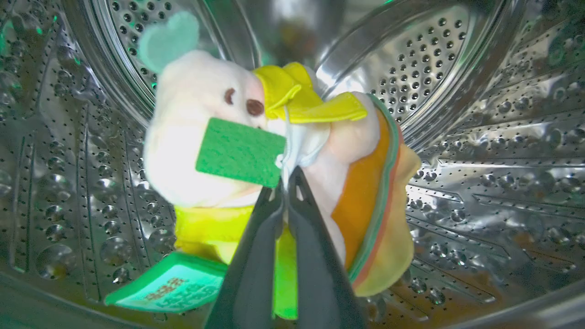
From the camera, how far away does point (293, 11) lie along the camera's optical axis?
0.268 metres

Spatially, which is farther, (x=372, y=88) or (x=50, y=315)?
(x=372, y=88)

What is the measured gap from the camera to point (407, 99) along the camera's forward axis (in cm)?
33.6

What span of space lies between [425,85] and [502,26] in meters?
0.107

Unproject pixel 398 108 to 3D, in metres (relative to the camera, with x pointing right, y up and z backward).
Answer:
(0.168, 0.079, -0.344)

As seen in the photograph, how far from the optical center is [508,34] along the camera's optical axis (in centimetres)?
26.1

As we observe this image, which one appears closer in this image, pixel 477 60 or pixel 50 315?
pixel 50 315

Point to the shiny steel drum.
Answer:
(479, 137)

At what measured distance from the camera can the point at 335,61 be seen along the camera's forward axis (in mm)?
312

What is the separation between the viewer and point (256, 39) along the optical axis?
0.284 meters

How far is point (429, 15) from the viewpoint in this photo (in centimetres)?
27.9

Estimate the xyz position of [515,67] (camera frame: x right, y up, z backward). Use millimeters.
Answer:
(273, 111, -254)

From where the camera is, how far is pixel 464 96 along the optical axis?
0.993ft

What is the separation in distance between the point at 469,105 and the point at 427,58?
0.284ft

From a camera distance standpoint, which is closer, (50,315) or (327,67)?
(50,315)

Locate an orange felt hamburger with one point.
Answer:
(366, 214)

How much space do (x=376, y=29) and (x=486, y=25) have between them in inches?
5.50

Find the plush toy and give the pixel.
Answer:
(347, 155)

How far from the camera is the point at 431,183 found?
279 millimetres

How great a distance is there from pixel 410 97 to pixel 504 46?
12.2 cm
